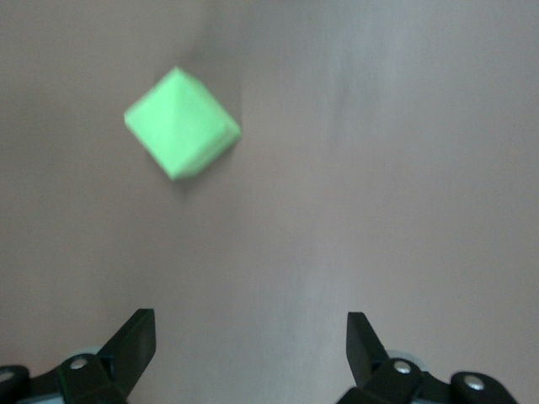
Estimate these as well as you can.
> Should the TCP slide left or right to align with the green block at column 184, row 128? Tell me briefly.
From what I can see, left.
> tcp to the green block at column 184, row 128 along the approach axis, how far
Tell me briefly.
10.0 centimeters or so.
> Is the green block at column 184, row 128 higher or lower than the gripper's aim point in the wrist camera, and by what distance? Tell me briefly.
Nudge it 11.4 centimeters up.
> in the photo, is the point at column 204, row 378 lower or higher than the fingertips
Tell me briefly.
In the photo, the point at column 204, row 378 appears lower than the fingertips.
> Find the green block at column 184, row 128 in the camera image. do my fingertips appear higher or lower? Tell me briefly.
The fingertips are lower in the camera image.
